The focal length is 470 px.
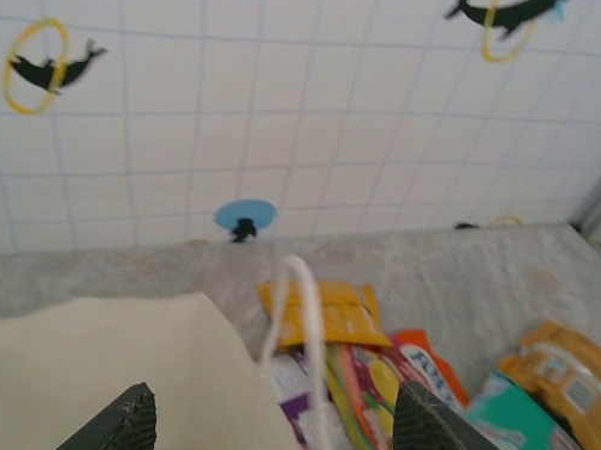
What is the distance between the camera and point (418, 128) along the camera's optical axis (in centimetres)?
65.4

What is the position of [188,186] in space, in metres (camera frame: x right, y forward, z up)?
(-0.148, 0.609, 0.050)

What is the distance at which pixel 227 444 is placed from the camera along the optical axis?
0.28 metres

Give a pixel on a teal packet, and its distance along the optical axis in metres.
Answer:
[515,425], 0.484 metres

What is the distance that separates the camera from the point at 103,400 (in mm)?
288

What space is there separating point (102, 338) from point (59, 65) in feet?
1.12

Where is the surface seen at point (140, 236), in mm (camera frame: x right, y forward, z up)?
(-223, 639, -17)

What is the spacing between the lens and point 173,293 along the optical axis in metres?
0.57

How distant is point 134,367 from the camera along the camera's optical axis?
27.6cm

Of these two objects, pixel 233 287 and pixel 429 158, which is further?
pixel 429 158

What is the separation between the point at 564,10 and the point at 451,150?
0.21 metres

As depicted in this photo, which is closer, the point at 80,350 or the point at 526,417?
the point at 80,350

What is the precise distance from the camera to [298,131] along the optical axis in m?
0.60

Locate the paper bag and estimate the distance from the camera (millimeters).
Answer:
(66, 351), 243 millimeters

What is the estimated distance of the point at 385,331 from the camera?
593 mm

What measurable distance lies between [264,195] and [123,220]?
19.4cm

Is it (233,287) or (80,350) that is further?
(233,287)

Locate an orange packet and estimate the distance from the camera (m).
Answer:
[587,393], 0.523 m

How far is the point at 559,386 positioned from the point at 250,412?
419 millimetres

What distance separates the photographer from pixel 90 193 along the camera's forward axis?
0.57 metres
